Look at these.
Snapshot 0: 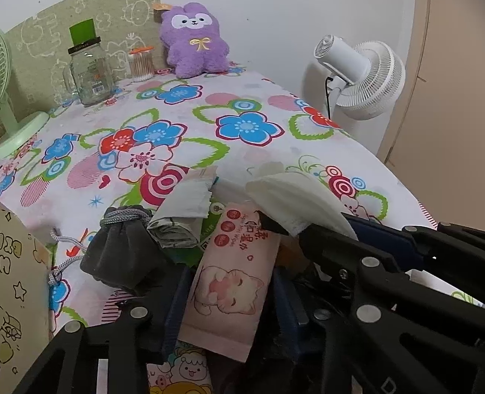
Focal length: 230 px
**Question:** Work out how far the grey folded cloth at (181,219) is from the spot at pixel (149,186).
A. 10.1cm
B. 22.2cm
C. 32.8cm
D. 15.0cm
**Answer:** A

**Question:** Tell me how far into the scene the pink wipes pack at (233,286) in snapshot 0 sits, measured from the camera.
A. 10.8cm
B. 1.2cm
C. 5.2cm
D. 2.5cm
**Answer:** A

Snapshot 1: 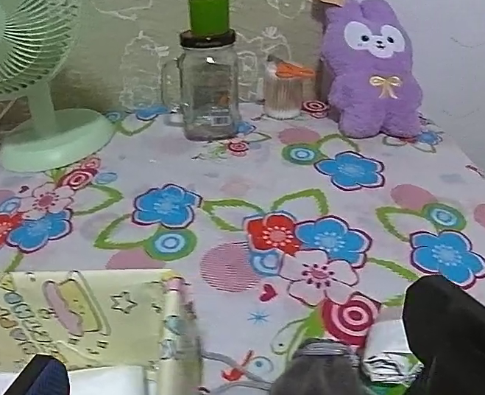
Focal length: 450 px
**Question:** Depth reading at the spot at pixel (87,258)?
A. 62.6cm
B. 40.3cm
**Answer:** B

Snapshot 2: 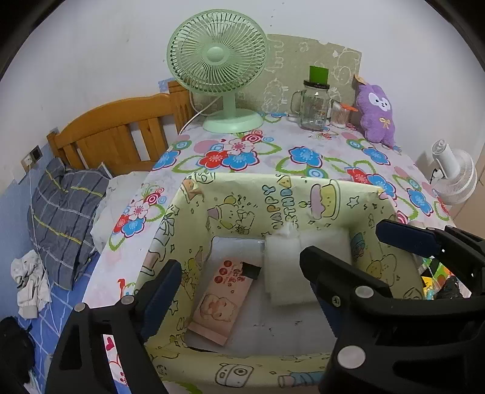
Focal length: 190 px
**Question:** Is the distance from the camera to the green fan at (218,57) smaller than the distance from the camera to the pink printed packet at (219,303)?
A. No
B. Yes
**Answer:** A

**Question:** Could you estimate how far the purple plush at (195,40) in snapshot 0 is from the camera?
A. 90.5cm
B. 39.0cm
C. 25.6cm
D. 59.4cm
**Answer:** B

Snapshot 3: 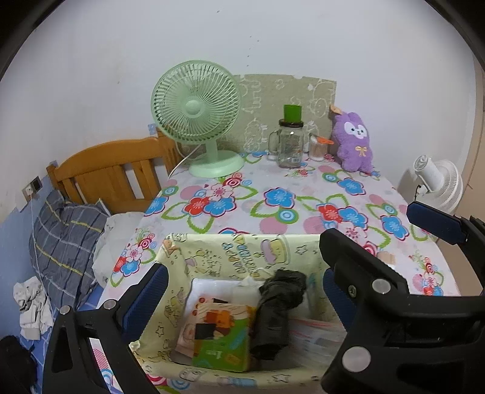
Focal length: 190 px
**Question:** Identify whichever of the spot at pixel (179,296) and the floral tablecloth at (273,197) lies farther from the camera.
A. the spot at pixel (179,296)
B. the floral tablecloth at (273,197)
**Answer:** B

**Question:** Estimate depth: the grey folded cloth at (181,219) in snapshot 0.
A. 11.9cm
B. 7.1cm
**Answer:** A

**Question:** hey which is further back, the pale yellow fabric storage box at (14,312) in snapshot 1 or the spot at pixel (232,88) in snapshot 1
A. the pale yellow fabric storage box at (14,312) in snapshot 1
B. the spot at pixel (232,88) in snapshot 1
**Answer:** B

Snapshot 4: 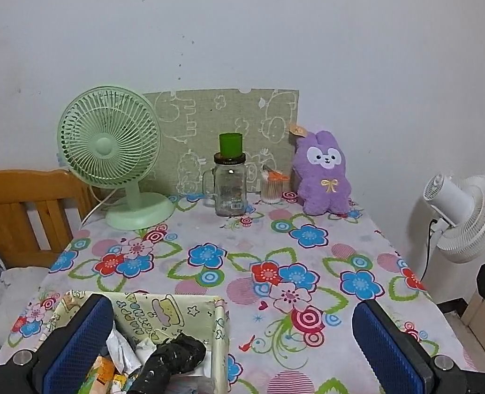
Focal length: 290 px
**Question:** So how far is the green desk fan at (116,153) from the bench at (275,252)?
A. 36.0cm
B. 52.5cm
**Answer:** A

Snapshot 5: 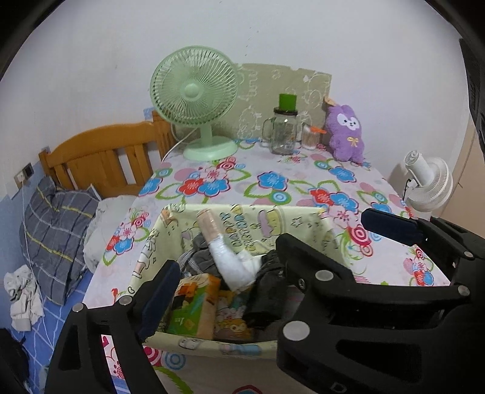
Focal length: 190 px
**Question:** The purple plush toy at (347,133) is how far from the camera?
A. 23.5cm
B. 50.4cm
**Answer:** B

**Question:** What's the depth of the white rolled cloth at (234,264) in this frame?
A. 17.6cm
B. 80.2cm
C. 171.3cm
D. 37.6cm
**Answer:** A

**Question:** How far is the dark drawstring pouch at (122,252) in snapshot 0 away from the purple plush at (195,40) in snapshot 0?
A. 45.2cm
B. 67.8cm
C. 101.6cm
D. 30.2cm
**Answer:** A

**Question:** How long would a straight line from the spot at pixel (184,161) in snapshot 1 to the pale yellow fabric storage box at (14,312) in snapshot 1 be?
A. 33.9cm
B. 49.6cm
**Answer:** A

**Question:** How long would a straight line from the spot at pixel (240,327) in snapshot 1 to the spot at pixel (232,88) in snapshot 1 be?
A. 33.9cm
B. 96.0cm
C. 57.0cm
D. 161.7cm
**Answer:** A

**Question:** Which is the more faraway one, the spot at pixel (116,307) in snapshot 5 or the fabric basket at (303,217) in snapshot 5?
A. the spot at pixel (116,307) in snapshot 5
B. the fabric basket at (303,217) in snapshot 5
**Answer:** B

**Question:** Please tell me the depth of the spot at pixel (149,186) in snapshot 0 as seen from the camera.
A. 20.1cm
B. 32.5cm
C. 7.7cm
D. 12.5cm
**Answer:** A

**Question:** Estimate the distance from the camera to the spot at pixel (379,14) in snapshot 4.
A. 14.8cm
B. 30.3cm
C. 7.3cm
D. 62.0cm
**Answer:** D

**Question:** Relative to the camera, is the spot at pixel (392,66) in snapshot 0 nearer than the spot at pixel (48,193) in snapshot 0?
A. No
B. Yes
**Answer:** A

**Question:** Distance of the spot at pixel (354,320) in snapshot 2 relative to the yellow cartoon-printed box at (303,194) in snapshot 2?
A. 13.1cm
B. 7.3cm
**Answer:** A

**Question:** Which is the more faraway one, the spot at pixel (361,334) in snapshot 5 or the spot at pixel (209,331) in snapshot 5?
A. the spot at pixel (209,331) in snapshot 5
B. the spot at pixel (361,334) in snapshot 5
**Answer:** A

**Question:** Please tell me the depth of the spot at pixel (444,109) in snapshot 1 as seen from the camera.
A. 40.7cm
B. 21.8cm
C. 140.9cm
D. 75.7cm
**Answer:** D

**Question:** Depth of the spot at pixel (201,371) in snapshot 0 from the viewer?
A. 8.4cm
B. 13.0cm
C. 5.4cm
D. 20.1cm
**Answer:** A

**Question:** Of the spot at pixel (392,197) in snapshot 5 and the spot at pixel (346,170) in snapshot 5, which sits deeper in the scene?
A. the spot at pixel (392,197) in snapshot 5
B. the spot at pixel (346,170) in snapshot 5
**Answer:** B

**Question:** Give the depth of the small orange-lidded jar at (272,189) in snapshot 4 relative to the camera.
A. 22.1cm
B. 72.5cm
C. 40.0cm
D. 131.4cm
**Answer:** B

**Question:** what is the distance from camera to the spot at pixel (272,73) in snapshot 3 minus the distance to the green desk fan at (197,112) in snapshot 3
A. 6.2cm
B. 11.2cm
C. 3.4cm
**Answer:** B

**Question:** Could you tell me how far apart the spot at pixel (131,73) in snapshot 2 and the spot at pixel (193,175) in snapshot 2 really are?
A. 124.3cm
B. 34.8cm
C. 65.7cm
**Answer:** C

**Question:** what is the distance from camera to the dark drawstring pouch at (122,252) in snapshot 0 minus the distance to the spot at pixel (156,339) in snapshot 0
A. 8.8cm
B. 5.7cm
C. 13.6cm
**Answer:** B

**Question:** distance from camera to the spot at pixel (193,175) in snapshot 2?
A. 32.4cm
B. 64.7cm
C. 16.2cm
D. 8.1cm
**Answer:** C

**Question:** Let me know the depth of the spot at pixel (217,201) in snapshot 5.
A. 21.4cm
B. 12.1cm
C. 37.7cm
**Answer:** C

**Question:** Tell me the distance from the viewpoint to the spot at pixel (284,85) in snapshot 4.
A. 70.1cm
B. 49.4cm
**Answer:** A

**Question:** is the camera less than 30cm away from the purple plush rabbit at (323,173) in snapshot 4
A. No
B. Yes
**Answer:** A

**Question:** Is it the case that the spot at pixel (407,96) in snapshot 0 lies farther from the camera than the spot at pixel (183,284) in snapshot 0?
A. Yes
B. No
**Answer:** A

